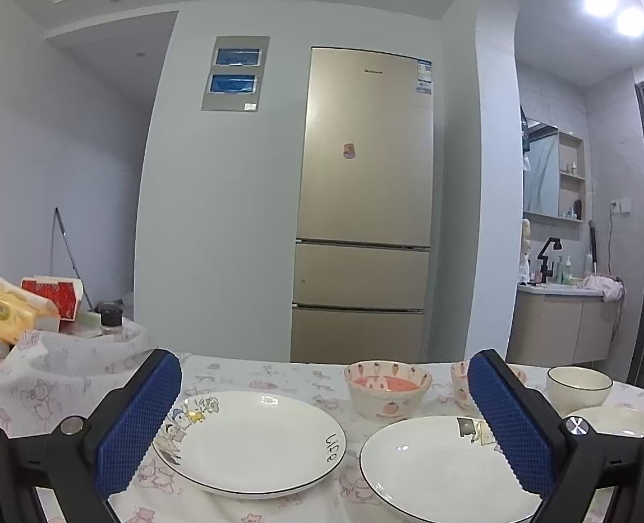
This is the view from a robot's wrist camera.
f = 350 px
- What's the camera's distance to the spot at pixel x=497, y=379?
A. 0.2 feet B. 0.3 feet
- B
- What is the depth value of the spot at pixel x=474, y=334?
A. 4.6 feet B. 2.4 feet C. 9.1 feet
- A
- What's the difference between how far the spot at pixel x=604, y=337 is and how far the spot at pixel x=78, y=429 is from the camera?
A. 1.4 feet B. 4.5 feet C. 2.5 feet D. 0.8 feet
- B
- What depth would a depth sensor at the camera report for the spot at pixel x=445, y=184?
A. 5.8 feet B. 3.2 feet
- A
